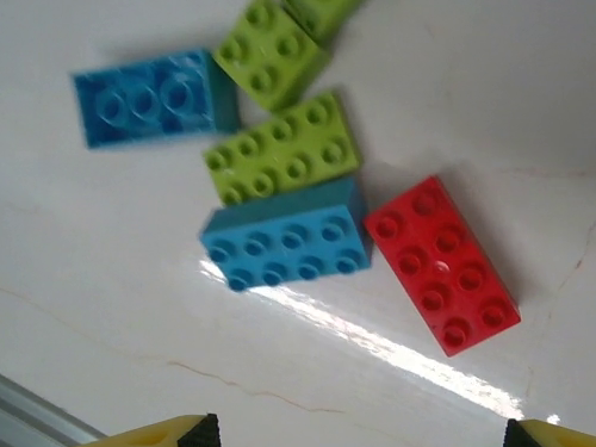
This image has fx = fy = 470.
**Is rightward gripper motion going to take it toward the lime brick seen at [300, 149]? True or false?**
false

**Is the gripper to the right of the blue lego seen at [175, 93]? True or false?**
true

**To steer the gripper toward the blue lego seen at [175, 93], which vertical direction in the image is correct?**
up

